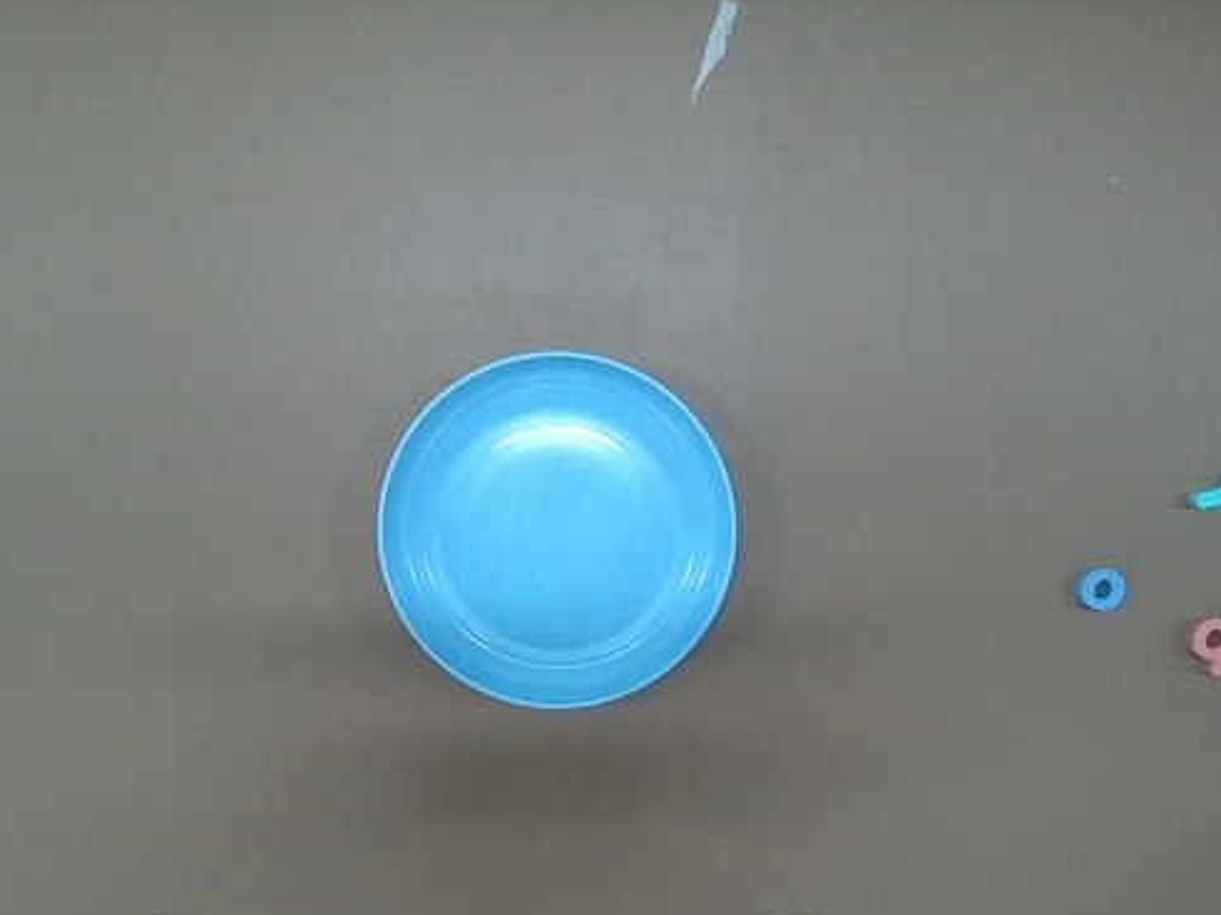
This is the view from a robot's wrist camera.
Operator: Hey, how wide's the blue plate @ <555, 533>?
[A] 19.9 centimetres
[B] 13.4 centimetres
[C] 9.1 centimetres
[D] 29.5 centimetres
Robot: [A]
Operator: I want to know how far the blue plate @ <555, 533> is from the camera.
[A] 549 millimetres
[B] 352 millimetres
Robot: [A]
